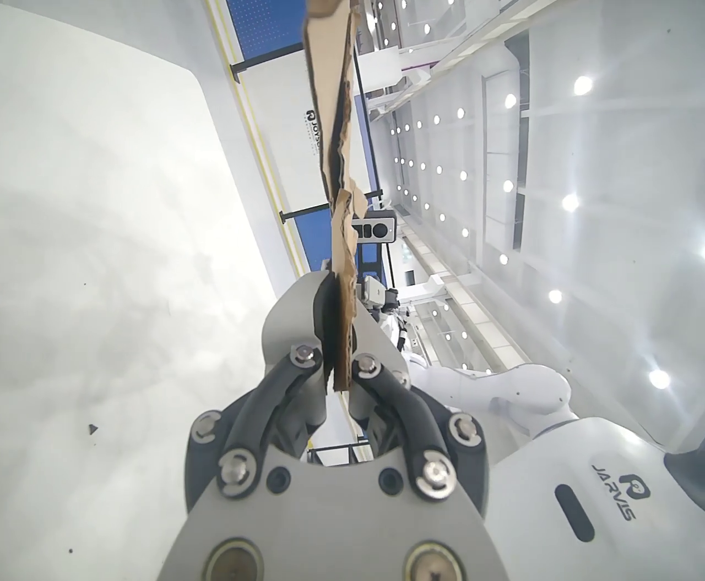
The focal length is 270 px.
Q: I'd like the distance from the camera to the surface at (287,29).
A: 217.2 centimetres
Q: Length of the straight line joining the surface at (199,314) and the surface at (77,542)?
A: 25.3 centimetres
Q: Check whether the surface at (516,76) lies at a greater depth than the surface at (602,147). Answer yes or no.
A: Yes
Q: Any idea how far the surface at (516,76) is from the surface at (367,328)?
A: 577.8 centimetres
Q: So which is further, the surface at (77,542) or the surface at (199,314)?
A: The surface at (199,314)
Q: how much farther is the surface at (367,328) compared to the surface at (444,436)
A: 4.0 centimetres
Q: Measure the straight-line distance from the surface at (602,147) to the surface at (287,29).
A: 383.8 centimetres
